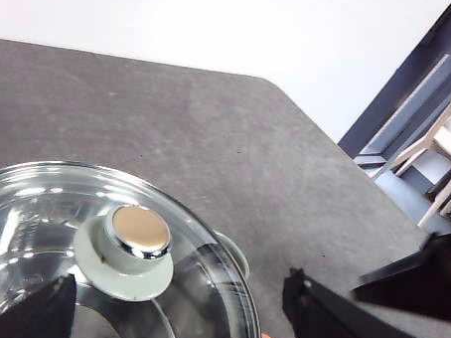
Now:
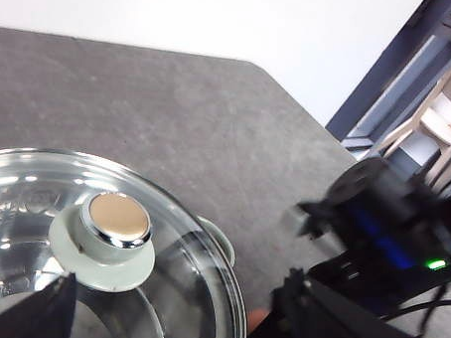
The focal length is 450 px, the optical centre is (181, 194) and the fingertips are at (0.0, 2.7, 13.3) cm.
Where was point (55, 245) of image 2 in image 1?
[78, 254]
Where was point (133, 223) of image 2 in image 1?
[154, 235]
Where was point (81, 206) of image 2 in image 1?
[105, 217]
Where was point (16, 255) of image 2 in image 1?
[38, 264]
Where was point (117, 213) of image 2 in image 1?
[139, 225]
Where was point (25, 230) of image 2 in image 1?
[47, 240]
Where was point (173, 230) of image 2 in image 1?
[189, 243]
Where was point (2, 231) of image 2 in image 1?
[25, 240]
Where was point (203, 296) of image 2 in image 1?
[217, 309]
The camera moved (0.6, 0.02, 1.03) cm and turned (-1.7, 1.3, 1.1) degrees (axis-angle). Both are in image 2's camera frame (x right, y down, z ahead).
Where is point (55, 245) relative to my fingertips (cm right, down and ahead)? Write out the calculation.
Same point in image 1: (78, 254)
Lens distortion: small
Without the rotation = (78, 254) rotated by (1.7, -1.3, -1.1) degrees = (69, 243)
Disparity in x = 69 - 55 = 14 px
Pixels from centre = 69 - 181 = -112 px
Depth = (focal length · move right - pixels from centre · move ahead) / disparity = (450 · 0.6 - (-112) · 1.03) / 14 = (270 - (-115.36)) / 14 = 385.36 / 14 = 27.5 cm
Right of the camera = (x - centre x) · depth / focal length = (55 - 181) · 27.5 / 450 = -7.7 cm
Down from the camera = (y - centre y) · depth / focal length = (245 - 194) · 27.5 / 450 = 3.1 cm
From the fingertips = (right, down, depth) - fingertips = (-7.7, 3.1, 27.5) - (0.0, 2.7, 13.3) = (-7.7, 0.4, 14.2) cm
Between the fingers? no
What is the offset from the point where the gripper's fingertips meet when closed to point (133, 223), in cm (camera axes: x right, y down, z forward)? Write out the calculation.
Same point in image 1: (154, 235)
Lens distortion: small
Without the rotation = (154, 235) rotated by (1.7, -1.3, -1.1) degrees = (144, 222)
Disparity in x = 144 - 133 = 11 px
Pixels from centre = 144 - 181 = -37 px
Depth = (focal length · move right - pixels from centre · move ahead) / disparity = (450 · 0.6 - (-37) · 1.03) / 11 = (270 - (-38.11)) / 11 = 308.11 / 11 = 28.0 cm
Right of the camera = (x - centre x) · depth / focal length = (133 - 181) · 28.0 / 450 = -3.0 cm
Down from the camera = (y - centre y) · depth / focal length = (223 - 194) · 28.0 / 450 = 1.8 cm
From the fingertips = (right, down, depth) - fingertips = (-3.0, 1.8, 28.0) - (0.0, 2.7, 13.3) = (-3.0, -0.9, 14.7) cm
Between the fingers? no
